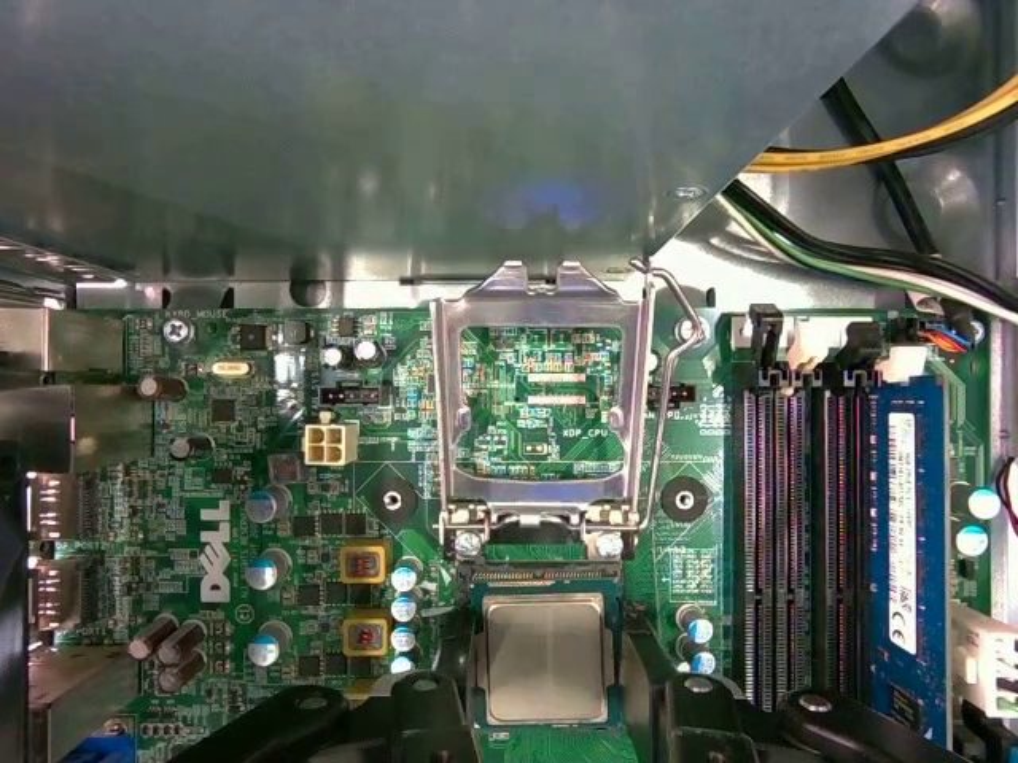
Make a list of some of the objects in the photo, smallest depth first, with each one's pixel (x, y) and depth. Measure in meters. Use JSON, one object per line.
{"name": "yellow cable", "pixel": [783, 159], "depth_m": 0.135}
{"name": "blue RAM module", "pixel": [907, 644], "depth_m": 0.139}
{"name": "white power connector", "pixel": [985, 649], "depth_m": 0.140}
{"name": "cylindrical capacitor", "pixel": [175, 677], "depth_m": 0.150}
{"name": "cylindrical capacitor", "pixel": [147, 641], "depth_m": 0.151}
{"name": "cylindrical capacitor", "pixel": [188, 447], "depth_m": 0.152}
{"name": "cylindrical capacitor", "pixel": [404, 608], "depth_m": 0.154}
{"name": "cylindrical capacitor", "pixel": [268, 569], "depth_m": 0.154}
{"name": "cylindrical capacitor", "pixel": [403, 639], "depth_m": 0.155}
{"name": "cylindrical capacitor", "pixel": [406, 573], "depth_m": 0.156}
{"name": "cylindrical capacitor", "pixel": [163, 388], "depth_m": 0.156}
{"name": "cylindrical capacitor", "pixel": [400, 665], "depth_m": 0.156}
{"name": "cylindrical capacitor", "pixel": [271, 503], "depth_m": 0.157}
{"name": "cylindrical capacitor", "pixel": [191, 633], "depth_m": 0.157}
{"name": "metal CPU socket bracket", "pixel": [470, 503], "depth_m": 0.158}
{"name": "cylindrical capacitor", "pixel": [274, 638], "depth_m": 0.159}
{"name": "cylindrical capacitor", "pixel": [341, 356], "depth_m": 0.159}
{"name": "cylindrical capacitor", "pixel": [368, 352], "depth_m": 0.159}
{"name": "cylindrical capacitor", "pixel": [691, 619], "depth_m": 0.160}
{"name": "green computer motherboard", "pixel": [226, 526], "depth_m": 0.162}

